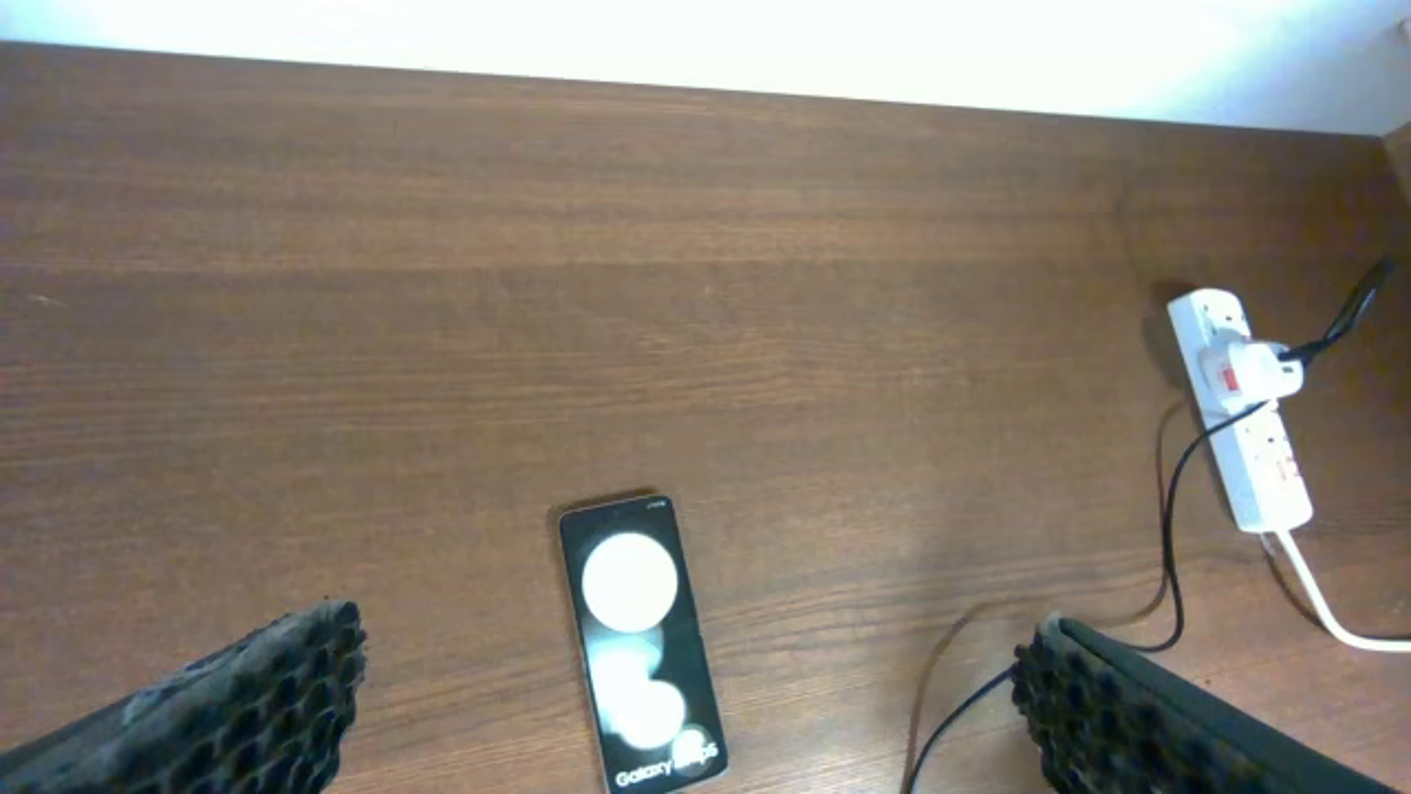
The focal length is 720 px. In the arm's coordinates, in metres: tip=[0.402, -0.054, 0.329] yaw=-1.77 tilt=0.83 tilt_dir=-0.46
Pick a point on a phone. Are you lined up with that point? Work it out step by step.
Phone: at (625, 561)
Going straight down, the gripper lands at: (536, 645)
Gap right in the image: about 0.046 m
Gap up in the image: about 0.048 m
Image right, in the arm's axes = (cos(yaw), sin(yaw)) = (cos(-1.77), sin(-1.77)) = (-0.198, -0.980)
Image up, in the arm's axes = (-sin(yaw), cos(yaw)) = (0.980, -0.198)
Move = gap right * image right + gap up * image up = 0.046 * (-0.198, -0.980) + 0.048 * (0.980, -0.198) = (0.038, -0.055) m
New position = tip + move = (0.402, -0.054) + (0.038, -0.055) = (0.440, -0.109) m
Distance to move = sqrt(0.038^2 + (-0.055)^2) = 0.067 m
Lined up (within 0.02 m)? 0.067 >= 0.02, so no
